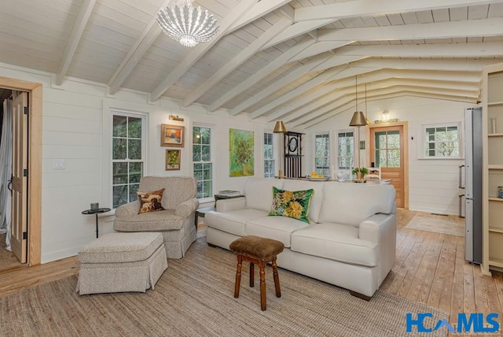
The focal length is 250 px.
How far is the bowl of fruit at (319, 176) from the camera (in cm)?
403.1
